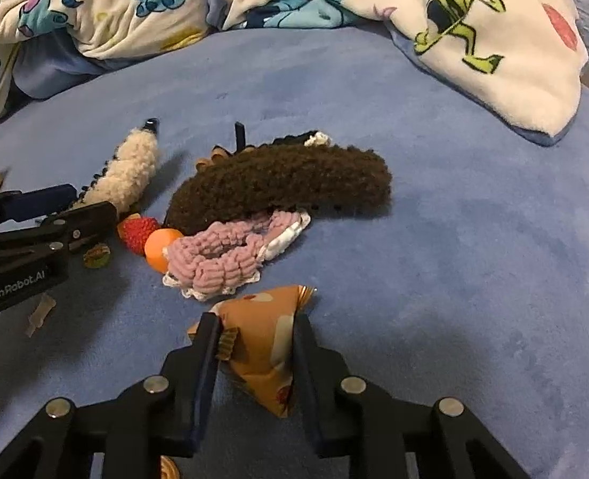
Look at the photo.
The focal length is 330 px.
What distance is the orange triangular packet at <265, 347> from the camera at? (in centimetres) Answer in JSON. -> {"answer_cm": 11.0}
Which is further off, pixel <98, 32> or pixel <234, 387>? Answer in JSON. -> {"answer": "pixel <98, 32>"}
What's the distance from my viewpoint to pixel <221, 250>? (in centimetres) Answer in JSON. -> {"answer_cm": 15.9}
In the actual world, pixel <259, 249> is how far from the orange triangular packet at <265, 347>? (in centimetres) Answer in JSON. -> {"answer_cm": 5.9}
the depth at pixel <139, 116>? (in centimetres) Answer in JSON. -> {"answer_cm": 30.7}
